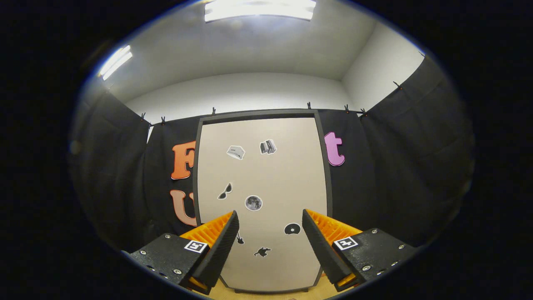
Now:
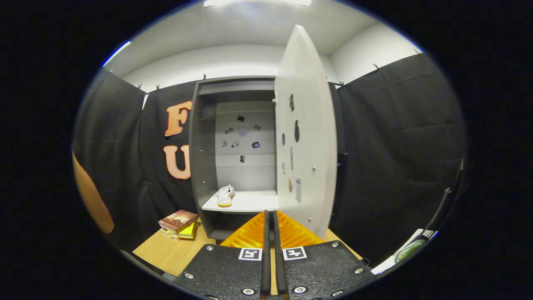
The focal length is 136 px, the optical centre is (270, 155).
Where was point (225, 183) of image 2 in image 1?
hidden
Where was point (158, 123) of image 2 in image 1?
[164, 162]
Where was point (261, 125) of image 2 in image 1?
hidden
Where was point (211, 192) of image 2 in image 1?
hidden
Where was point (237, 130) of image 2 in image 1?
hidden
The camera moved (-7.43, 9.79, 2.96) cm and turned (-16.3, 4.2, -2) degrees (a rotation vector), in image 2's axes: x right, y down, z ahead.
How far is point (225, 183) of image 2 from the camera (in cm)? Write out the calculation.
Match in image 1: hidden, so can't triangulate
Depth by eye ≈ 74.7 cm
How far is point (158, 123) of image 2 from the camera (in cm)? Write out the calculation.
Match in image 1: (164, 162)
Lens distortion: too large to triangulate
Depth by eye ≈ 75.4 cm
